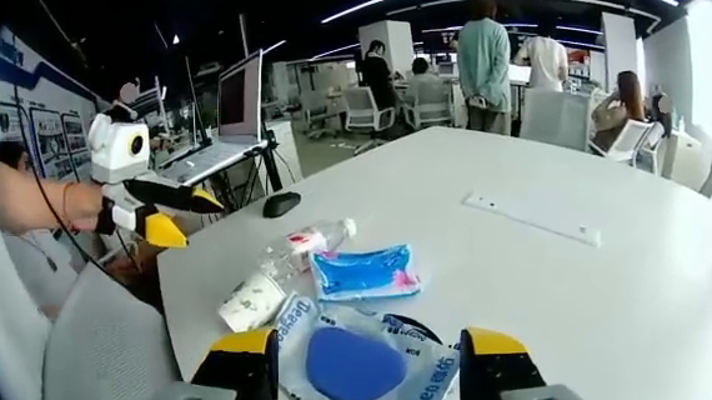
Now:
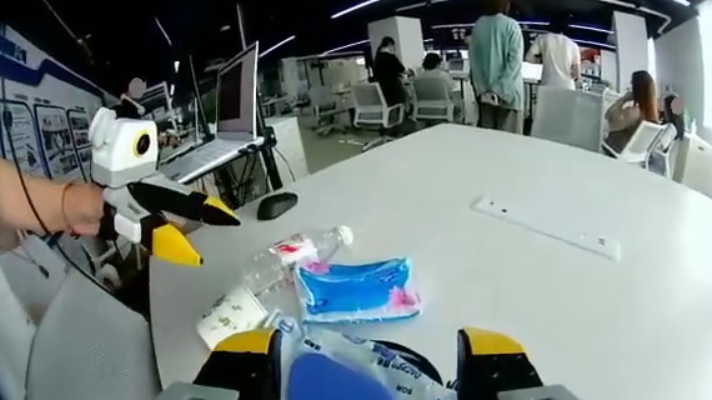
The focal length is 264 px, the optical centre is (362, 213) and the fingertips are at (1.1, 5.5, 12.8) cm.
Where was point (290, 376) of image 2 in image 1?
[309, 351]
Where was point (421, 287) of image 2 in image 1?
[420, 271]
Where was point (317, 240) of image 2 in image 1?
[326, 232]
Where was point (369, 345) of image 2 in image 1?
[379, 317]
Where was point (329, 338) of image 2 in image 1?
[343, 312]
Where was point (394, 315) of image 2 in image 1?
[398, 293]
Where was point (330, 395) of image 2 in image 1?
[347, 362]
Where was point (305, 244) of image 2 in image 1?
[315, 235]
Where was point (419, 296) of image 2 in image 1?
[419, 278]
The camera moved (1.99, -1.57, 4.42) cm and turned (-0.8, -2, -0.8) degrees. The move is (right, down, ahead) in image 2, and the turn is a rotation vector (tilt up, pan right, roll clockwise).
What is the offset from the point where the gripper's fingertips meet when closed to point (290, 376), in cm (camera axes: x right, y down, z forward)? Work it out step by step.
Same point in image 1: (309, 351)
Lens distortion: too large to triangulate
Depth ≈ 21.3 cm
Right of the camera ≈ -7.0 cm
Down from the camera ≈ 15.8 cm
Offset = (right, down, depth) - fingertips = (-7.0, 15.8, 21.3) - (1.1, 5.5, 12.8) = (-8.1, 10.3, 8.5) cm
Between the fingers? no
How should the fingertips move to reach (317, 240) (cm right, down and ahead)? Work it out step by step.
Same point in image 1: (326, 232)
Lens distortion: small
Corrected for the turn = (326, 232) rotated by (0.8, 2, 0.8) degrees = (335, 228)
Shift in x = 335 - 317 = 18 px
Pixels from centre = 335 - 362 = -27 px
Depth = (focal length × move right - pixels from centre × move ahead) / shift = (264 × 1.99 - (-27) × 4.42) / 18 = (525.36 - (-119.34)) / 18 = 644.7 / 18 = 35.8 cm
Right of the camera = (x - centre x) × depth / focal length = (317 - 362) × 35.8 / 264 = -6.1 cm
Down from the camera = (y - centre y) × depth / focal length = (240 - 213) × 35.8 / 264 = 3.7 cm
Offset = (right, down, depth) - fingertips = (-6.1, 3.7, 35.8) - (1.1, 5.5, 12.8) = (-7.2, -1.8, 23.0) cm
Between the fingers? no
